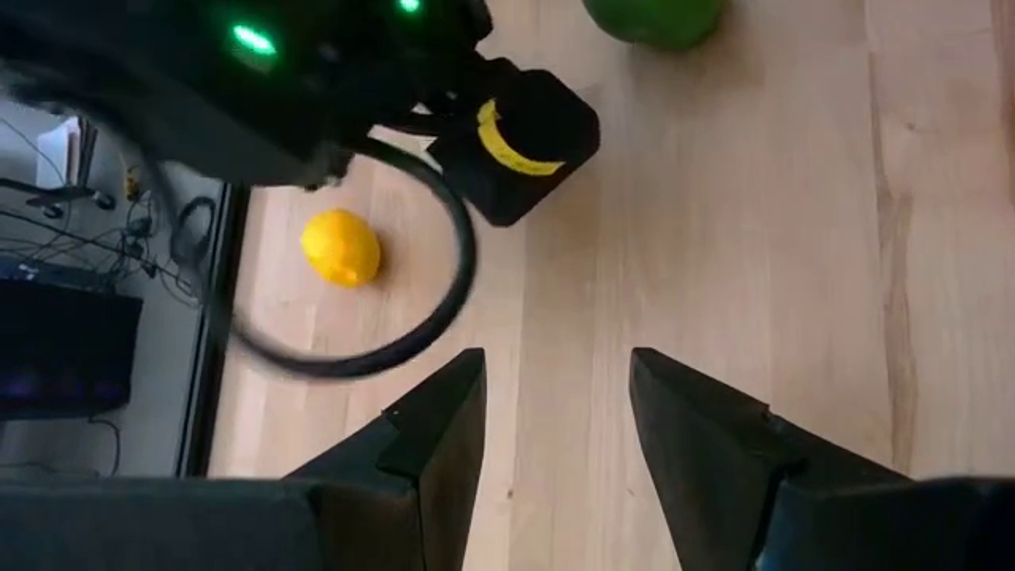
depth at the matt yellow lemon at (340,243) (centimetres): 36
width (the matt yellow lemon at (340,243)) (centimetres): 6
